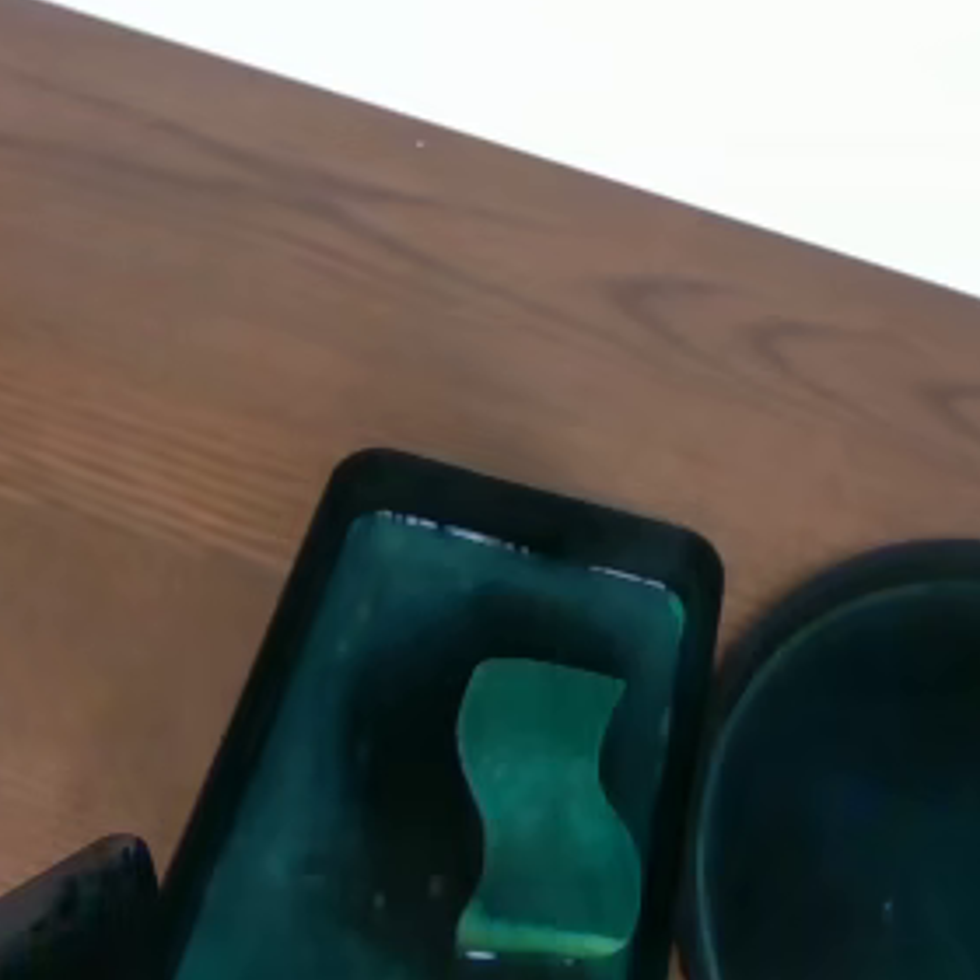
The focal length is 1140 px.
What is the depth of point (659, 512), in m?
0.586
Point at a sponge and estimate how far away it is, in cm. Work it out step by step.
Pixel: (554, 904)
Edge pixels: (549, 666), (549, 953)
Apparent span = 953 − 666 = 287 px
Physical span ≈ 11.5 cm
Distance from the camera = focal length × physical span / apparent span = 1140 × 11.5 / 287 = 45.7 cm
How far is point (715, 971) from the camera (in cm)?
45.2
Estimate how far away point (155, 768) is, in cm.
46.1
